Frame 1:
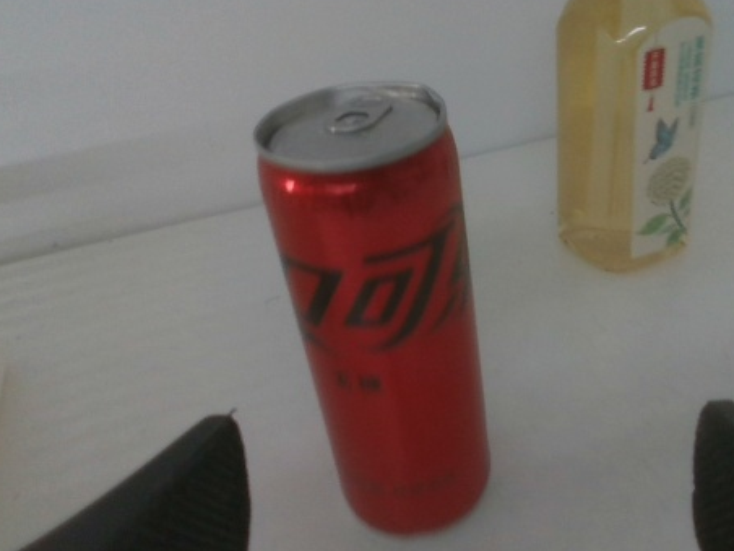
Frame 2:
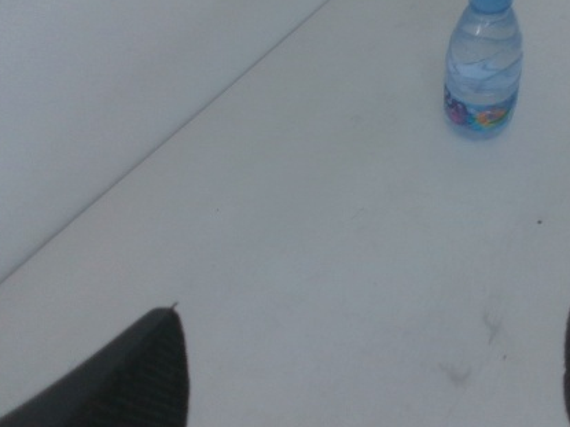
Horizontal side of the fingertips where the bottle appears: right
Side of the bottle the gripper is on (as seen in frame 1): left
